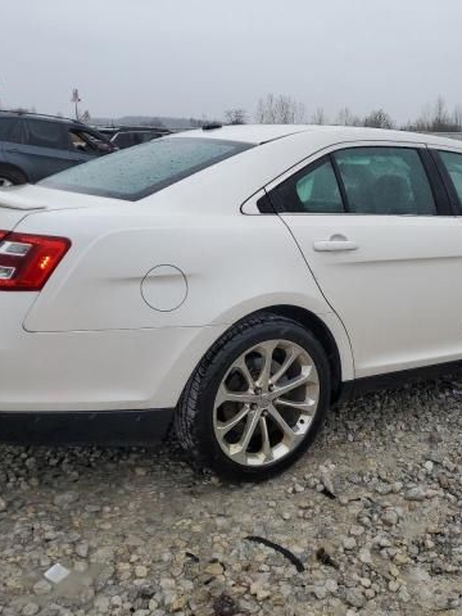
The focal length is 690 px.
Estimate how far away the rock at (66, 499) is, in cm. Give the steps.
Edge pixels: (54, 503), (78, 494)
True size ≈ 10.5 cm
Size in pixels = √((78 - 54)² + (503 - 494)²) = 26 px
Depth = focal length × true size / size in pixels = 690 × 10.5 / 26 = 278.7 cm
